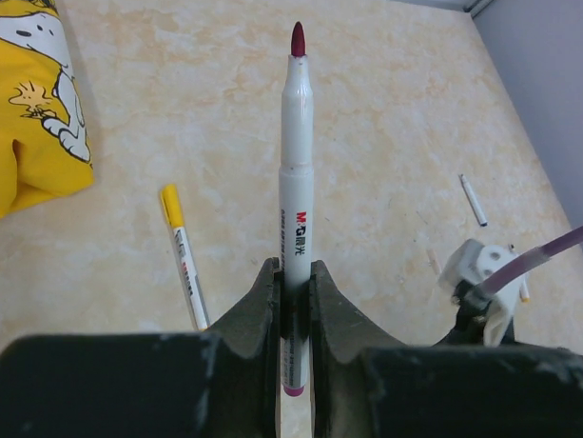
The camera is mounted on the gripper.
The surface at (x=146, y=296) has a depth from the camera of 0.315 meters.
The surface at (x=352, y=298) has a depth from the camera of 0.408 meters.
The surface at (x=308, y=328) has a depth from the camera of 0.128 meters.
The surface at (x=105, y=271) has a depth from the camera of 0.306 meters.
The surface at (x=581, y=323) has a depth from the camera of 0.592 meters.
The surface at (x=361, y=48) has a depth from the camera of 0.554 meters.
